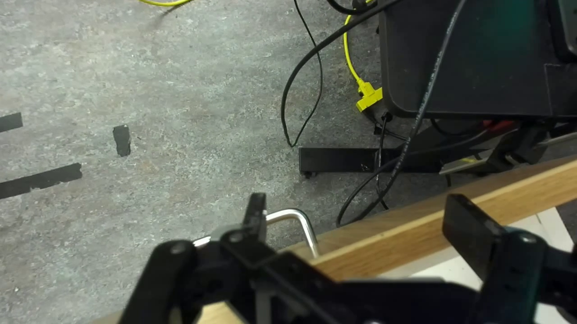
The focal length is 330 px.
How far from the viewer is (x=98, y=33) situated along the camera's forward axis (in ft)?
3.565

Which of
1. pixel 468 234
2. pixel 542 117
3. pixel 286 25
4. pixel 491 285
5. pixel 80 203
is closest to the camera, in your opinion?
pixel 491 285

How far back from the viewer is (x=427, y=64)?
0.258m

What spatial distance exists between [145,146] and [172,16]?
454mm

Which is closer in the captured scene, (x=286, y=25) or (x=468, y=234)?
(x=468, y=234)

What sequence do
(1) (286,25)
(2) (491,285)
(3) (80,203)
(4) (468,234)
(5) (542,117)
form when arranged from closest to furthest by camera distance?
(2) (491,285)
(4) (468,234)
(5) (542,117)
(3) (80,203)
(1) (286,25)

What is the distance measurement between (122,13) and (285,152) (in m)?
0.721

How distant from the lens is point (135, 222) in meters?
0.979

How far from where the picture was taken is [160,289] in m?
0.090

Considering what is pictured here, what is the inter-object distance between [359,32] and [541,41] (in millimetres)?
948

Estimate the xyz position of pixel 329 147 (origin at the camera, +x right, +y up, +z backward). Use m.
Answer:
(0.127, 0.049, -1.058)

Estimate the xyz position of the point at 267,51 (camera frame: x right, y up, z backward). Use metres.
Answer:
(-0.074, 0.371, -1.102)

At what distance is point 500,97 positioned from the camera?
25.6cm

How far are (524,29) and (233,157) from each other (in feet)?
2.789

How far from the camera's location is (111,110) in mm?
1036

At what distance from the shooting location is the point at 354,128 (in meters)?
1.076

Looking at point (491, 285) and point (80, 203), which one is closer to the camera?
point (491, 285)

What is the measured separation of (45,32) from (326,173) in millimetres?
1017

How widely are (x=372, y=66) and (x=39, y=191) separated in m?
1.108

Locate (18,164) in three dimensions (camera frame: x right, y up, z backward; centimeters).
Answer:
(-81.1, -0.4, -99.1)

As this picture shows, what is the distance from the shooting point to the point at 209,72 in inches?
42.47

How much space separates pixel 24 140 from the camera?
1.005m

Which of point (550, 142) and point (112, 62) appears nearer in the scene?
point (550, 142)
